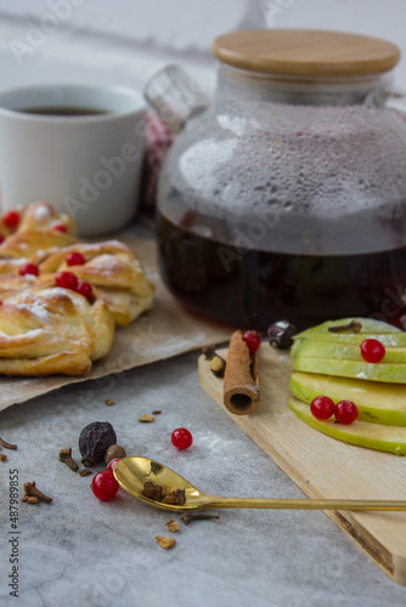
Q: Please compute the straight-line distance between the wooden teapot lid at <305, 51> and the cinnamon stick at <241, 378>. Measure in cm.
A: 14.7 cm
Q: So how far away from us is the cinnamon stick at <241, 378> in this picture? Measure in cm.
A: 44.8 cm
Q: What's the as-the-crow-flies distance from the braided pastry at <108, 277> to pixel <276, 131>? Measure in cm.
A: 10.4 cm
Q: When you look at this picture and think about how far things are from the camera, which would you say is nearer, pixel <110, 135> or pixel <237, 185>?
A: pixel <237, 185>
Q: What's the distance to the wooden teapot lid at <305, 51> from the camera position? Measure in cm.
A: 47.8 cm
